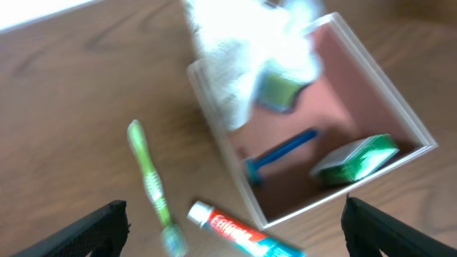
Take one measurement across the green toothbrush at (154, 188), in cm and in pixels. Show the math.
True span ≈ 2.2 cm
Edge pixels: (146, 192), (162, 186)
Apparent span = √((162 − 146)² + (192 − 186)²) = 17 px
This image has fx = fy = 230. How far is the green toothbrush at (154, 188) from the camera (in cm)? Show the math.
Distance = focal length × true span / apparent span = 230 × 2.2 / 17 = 29.8 cm
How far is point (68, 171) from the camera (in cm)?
31.3
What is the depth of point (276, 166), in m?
0.312
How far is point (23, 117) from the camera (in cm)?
34.1
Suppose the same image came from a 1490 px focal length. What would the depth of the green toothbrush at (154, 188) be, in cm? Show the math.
Distance = focal length × true span / apparent span = 1490 × 2.2 / 17 = 192.8 cm
